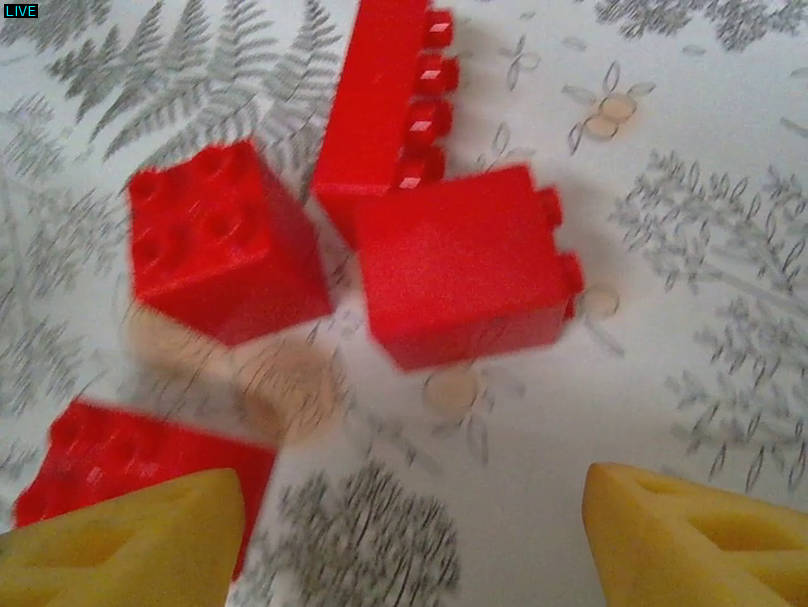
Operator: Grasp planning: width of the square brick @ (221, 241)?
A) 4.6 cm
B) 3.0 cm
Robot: A) 4.6 cm
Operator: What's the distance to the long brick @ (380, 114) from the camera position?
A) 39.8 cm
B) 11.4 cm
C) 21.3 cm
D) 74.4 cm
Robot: B) 11.4 cm
